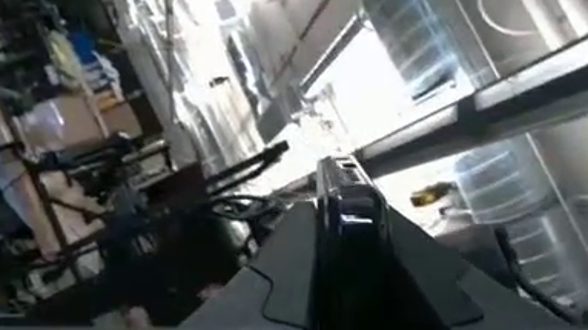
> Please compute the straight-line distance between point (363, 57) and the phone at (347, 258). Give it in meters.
roughly 3.707 m
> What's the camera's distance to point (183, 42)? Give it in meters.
About 4.827 m from the camera.
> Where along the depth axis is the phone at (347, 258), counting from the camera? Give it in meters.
Maybe 0.080 m.
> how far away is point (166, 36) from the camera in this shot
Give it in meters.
That's 4.774 m.
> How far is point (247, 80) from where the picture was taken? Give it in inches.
Its depth is about 191.9 in.
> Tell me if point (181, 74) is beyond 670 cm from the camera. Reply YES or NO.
NO
